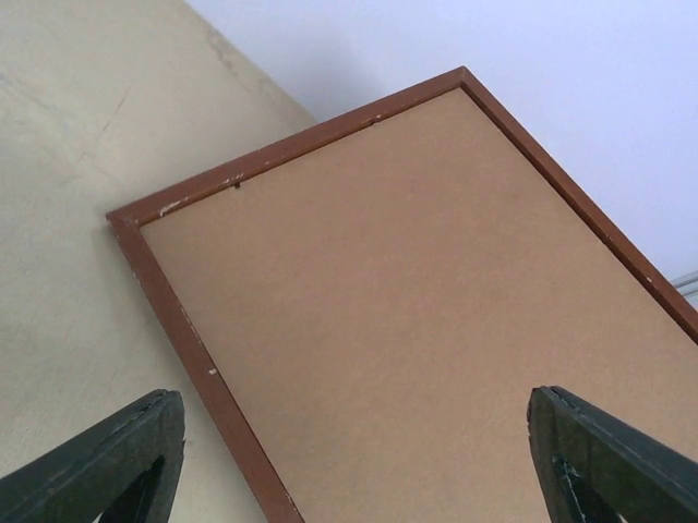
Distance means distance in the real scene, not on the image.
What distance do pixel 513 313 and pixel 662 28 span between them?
1.413ft

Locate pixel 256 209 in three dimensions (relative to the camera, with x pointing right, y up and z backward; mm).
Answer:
(-68, 39, -310)

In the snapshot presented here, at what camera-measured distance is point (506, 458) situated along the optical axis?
0.26 meters

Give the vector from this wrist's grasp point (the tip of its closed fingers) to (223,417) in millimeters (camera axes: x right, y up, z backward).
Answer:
(-77, -59, -158)

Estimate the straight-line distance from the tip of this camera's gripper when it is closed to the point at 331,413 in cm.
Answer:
17.7

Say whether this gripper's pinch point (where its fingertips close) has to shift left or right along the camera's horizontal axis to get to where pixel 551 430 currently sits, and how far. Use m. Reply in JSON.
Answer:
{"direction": "right", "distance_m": 0.039}

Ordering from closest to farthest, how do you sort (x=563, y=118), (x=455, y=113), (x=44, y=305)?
(x=44, y=305) → (x=455, y=113) → (x=563, y=118)

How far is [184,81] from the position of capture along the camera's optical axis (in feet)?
1.39

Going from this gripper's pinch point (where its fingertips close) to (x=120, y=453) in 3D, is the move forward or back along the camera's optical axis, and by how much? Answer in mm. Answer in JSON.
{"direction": "back", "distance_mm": 25}

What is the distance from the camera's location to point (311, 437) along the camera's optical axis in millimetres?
255

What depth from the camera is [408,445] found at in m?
0.26

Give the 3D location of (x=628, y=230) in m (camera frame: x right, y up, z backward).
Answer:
(0.472, 0.055, -0.716)

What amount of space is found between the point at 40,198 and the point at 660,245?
2.873 feet

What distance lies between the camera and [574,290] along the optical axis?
0.32 m

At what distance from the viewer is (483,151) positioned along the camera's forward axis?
1.187ft

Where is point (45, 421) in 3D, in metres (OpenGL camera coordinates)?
(-0.156, -0.081, -0.215)

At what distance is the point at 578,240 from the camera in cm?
33.7

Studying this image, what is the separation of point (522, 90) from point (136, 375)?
0.54m

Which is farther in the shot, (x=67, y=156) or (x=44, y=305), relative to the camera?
(x=67, y=156)

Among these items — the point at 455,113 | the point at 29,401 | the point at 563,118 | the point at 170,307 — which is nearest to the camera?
the point at 29,401

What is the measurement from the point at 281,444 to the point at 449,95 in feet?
1.04

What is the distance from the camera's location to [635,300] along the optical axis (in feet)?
1.05

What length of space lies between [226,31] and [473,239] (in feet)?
1.32

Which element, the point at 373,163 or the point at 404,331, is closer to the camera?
the point at 404,331

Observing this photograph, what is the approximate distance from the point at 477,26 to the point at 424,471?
18.89 inches

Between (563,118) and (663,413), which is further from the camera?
(563,118)

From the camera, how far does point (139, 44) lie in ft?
1.30
